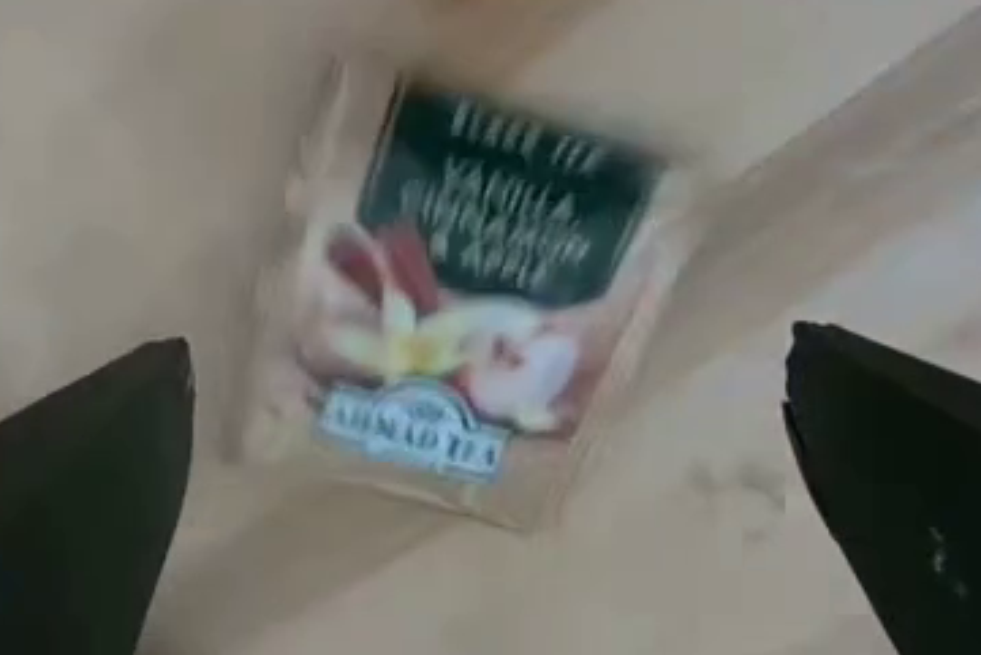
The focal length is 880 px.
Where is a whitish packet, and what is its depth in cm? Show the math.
Position in the image: (468, 281)
Edge pixels: (285, 252), (636, 361)
Size in pixels = √((636 − 285)² + (361 − 252)²) = 368 px
Actual size ≈ 6.8 cm
Distance = focal length × actual size ÷ size in pixels = 880 × 6.8 ÷ 368 = 16.3 cm
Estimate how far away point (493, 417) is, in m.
0.17
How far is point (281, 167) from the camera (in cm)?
14.8
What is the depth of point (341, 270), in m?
0.15
